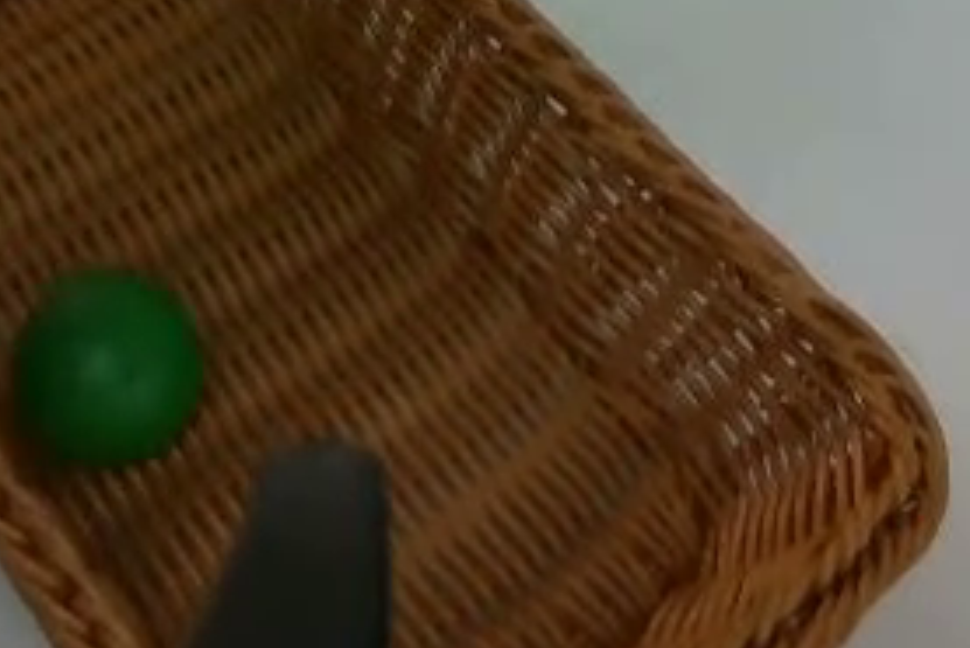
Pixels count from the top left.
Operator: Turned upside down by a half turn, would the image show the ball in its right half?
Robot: yes
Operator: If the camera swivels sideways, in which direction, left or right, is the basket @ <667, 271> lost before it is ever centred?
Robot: left
